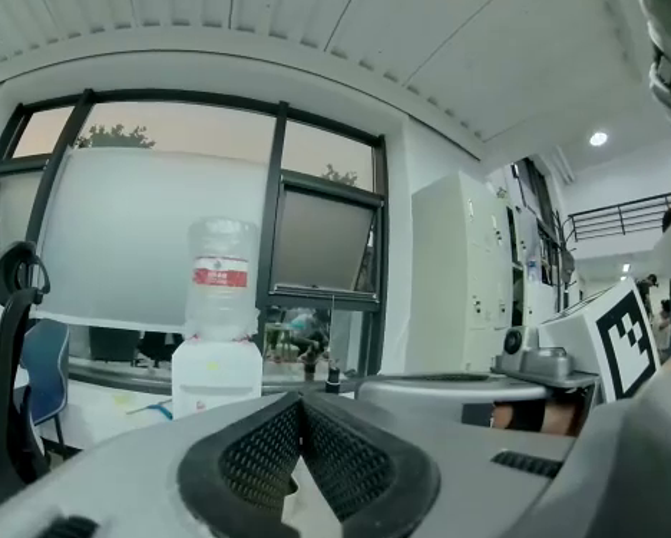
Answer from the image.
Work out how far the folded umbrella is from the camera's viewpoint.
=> No folded umbrella in view.
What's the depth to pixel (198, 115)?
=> 1.33 m.
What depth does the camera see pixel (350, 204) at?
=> 1.77 m.
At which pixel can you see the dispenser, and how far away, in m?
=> (217, 372), 0.59 m
